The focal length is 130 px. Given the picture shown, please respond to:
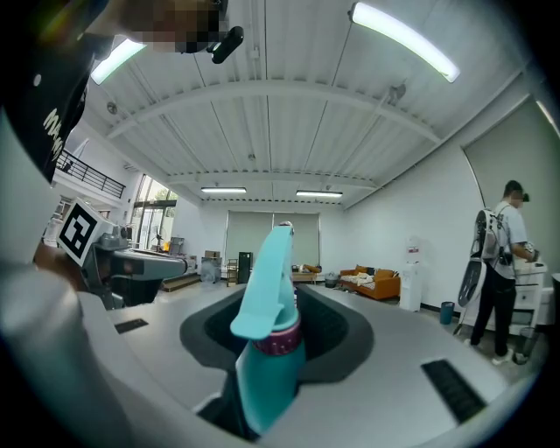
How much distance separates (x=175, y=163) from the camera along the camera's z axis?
7.547 ft

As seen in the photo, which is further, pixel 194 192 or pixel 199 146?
pixel 194 192

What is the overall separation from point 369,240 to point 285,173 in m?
2.846

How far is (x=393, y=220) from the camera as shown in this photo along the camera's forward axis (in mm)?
2432

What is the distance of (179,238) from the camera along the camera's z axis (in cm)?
411.9

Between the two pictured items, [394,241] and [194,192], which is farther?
[194,192]

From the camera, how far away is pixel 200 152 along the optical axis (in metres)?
2.101

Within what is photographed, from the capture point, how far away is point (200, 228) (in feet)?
14.358

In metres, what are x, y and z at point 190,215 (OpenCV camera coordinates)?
(-3.444, -0.231, 4.468)

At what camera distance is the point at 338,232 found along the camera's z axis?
14.696 feet

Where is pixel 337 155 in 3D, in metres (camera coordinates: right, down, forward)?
(1.046, -1.228, 2.183)

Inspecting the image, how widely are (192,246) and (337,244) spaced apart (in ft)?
16.975

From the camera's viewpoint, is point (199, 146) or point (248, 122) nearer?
point (248, 122)

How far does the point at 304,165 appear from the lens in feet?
8.469

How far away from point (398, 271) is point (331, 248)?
7.631 feet

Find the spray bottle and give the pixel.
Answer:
(270, 332)

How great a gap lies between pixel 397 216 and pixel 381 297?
1.747 metres
